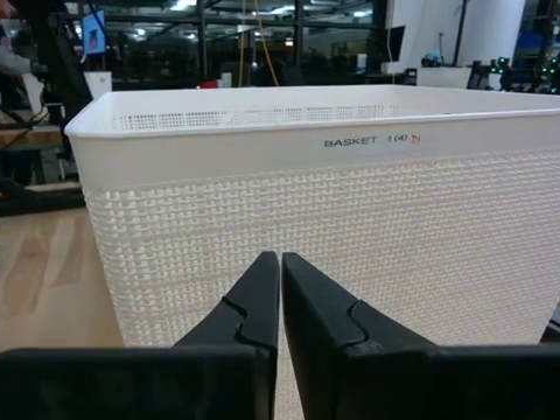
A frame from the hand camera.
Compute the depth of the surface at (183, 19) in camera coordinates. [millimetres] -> 3485 mm
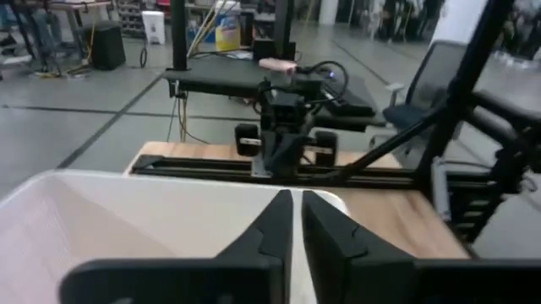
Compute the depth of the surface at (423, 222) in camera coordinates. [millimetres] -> 744 mm
